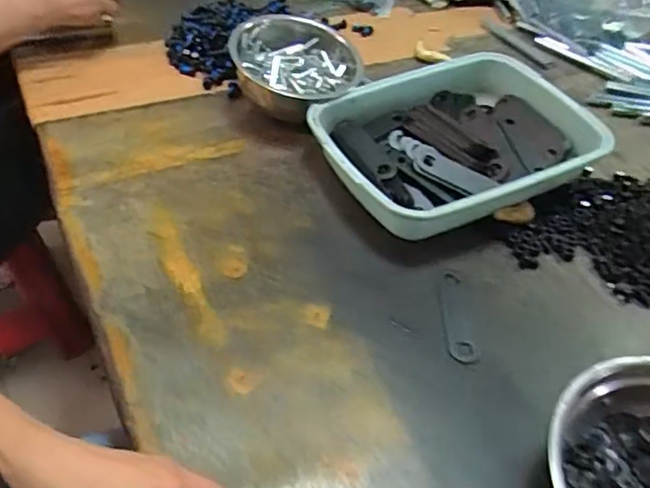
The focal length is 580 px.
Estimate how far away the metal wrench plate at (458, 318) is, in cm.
56.9
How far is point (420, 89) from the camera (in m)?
0.68
